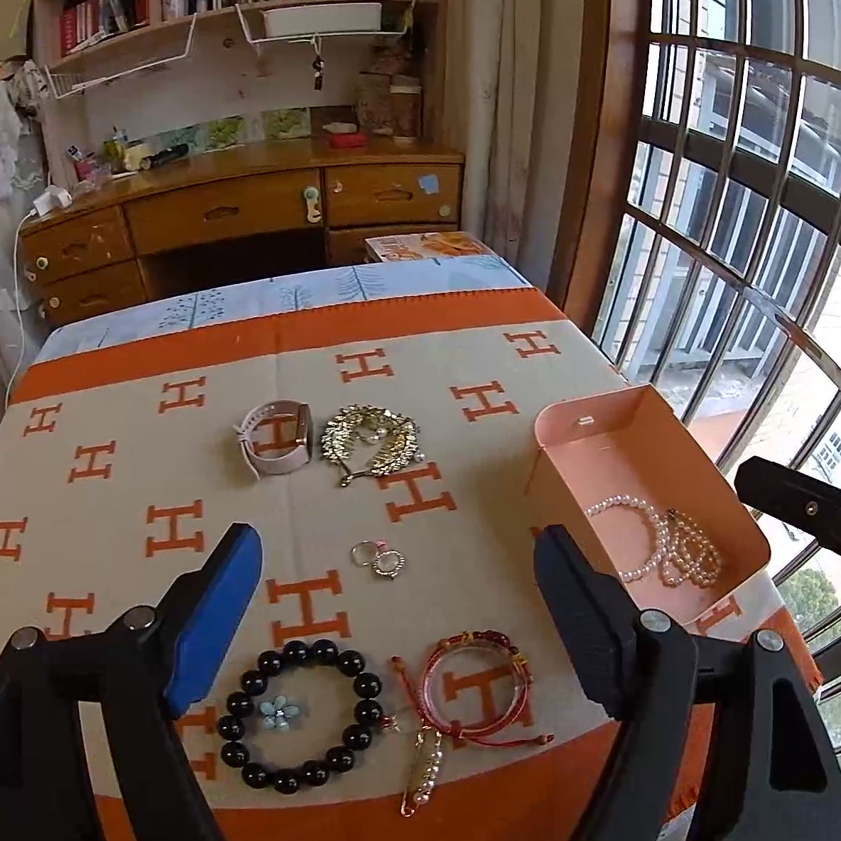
[request] In this photo, which edge of the gold pin faces toward the pink watch: right or left?
[reply] left
[request] If a push sent the pink watch sliding away from the gold pin, which direction would it head from the camera's viewpoint, right or left?
[reply] left
[request] In a depth map coloured red for near and blue for far, would the pink watch be bluer than the gold pin?
[reply] yes
[request] Pulling a blind down over this picture from the top, which disappears first: the gold leaf brooch or the gold pin?
[reply] the gold leaf brooch
[request] Which of the pink watch or the gold pin would a ball rolled straight from the camera at constant speed hit first, if aimed at each in turn?
[reply] the gold pin
